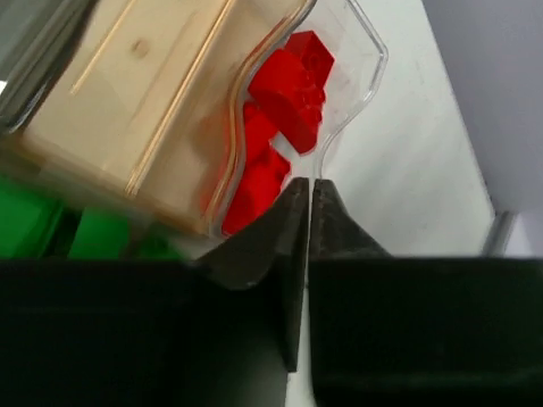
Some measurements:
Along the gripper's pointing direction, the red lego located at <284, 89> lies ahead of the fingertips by 9.2 cm.
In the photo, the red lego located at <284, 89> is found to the left of the gripper.
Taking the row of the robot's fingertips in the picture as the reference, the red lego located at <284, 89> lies above it.
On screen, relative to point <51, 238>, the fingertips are higher.
